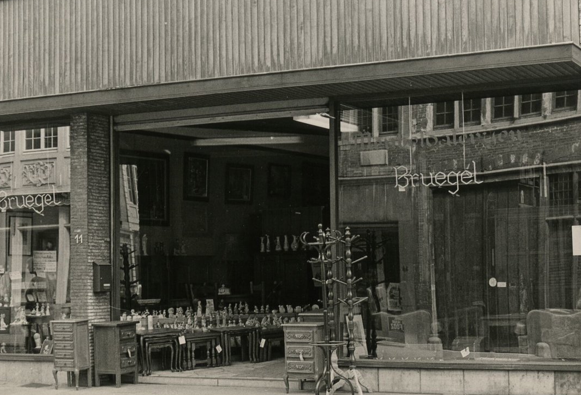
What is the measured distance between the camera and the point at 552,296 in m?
11.9

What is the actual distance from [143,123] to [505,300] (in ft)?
20.7

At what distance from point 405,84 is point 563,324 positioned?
12.5ft

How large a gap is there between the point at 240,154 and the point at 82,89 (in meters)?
6.33

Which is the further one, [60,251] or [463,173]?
[60,251]

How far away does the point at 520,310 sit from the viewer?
12100 millimetres

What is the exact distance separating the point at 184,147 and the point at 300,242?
132 inches

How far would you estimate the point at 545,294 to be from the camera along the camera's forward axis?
470 inches

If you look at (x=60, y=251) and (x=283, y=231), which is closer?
(x=60, y=251)

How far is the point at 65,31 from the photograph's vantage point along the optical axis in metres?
14.0

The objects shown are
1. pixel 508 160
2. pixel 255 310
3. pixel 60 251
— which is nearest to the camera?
pixel 508 160

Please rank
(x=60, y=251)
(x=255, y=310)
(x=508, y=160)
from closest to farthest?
(x=508, y=160)
(x=60, y=251)
(x=255, y=310)

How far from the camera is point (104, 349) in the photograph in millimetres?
13695

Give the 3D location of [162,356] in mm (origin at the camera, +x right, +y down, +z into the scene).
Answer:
(-2127, 2650, 14843)

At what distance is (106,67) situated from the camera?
1363cm

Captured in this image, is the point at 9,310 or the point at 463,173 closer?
the point at 463,173

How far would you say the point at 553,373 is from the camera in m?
11.5

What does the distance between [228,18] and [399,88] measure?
2652mm

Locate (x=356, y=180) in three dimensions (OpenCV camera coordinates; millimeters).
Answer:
(953, -248, 12964)

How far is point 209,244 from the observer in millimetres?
19735

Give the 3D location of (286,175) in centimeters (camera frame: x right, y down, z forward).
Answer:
(-9, -49, 2027)

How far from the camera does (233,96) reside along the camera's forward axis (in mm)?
12949

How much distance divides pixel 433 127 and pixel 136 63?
4513 mm
